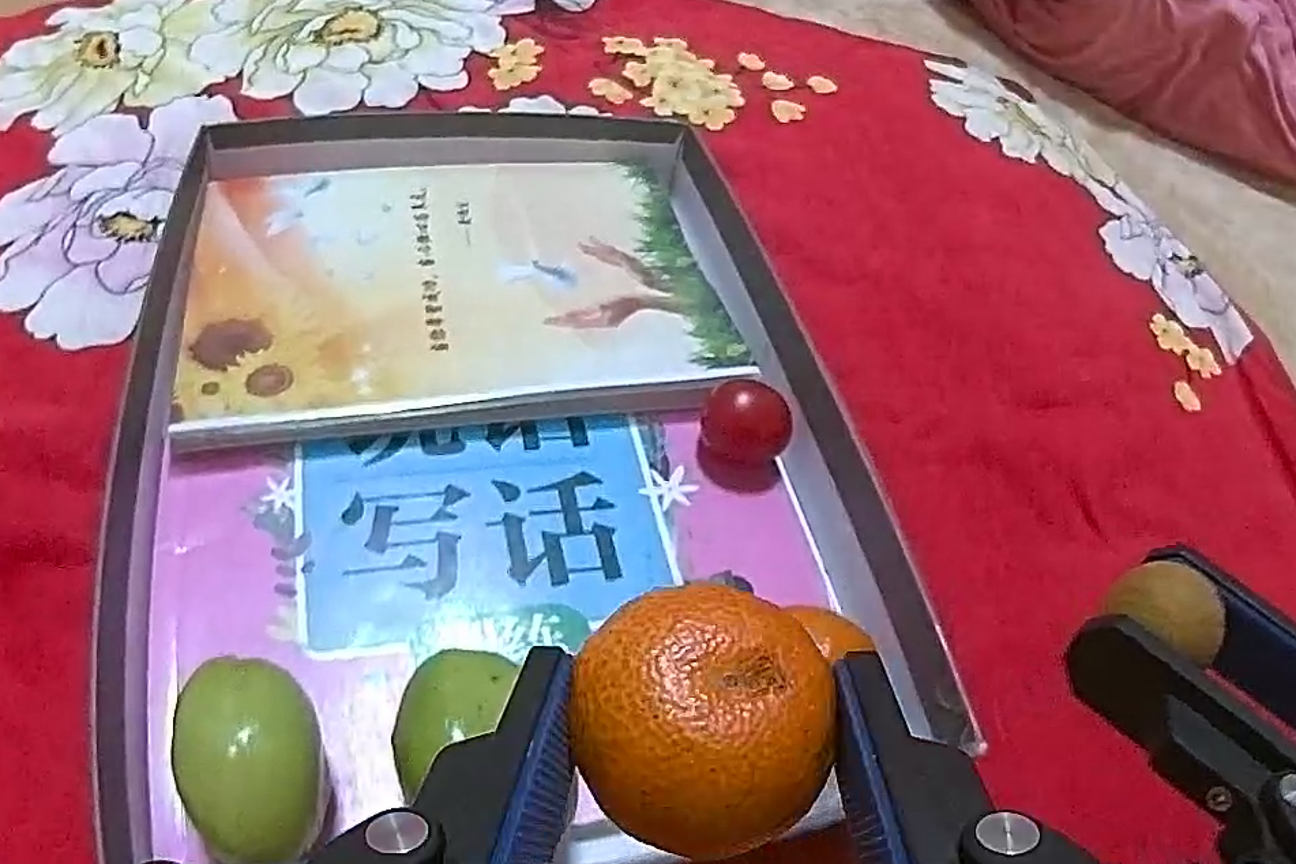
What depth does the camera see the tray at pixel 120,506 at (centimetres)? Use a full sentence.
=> The tray at pixel 120,506 has a depth from the camera of 19 centimetres.
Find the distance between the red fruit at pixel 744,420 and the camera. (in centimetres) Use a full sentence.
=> From where the picture was taken, the red fruit at pixel 744,420 is about 28 centimetres away.
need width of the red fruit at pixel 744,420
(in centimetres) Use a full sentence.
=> A grasp on the red fruit at pixel 744,420 requires a jaw opening of about 3 centimetres.
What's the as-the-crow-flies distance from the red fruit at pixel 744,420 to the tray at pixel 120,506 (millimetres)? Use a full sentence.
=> The real-world distance between the red fruit at pixel 744,420 and the tray at pixel 120,506 is approximately 196 millimetres.
